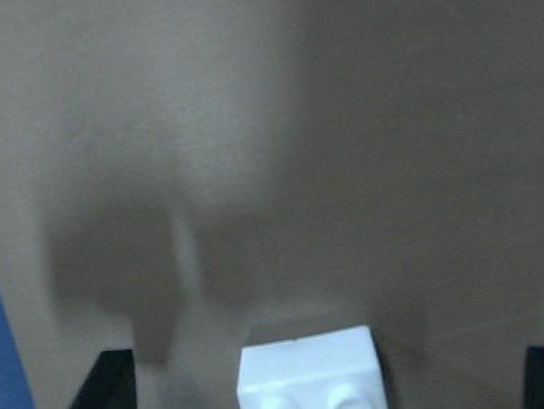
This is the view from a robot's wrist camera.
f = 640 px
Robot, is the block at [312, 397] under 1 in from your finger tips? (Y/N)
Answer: Y
